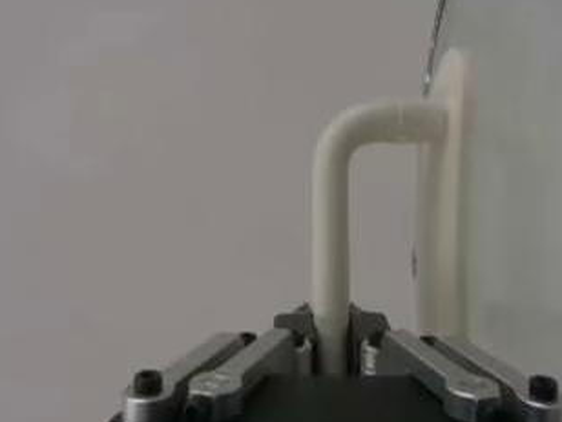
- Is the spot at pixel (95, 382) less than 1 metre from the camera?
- yes
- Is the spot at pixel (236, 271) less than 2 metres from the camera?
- yes
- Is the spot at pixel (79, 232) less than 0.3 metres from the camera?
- no
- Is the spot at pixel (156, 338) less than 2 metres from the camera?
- yes
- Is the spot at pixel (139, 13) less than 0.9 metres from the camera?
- yes
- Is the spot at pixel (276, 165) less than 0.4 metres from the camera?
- no
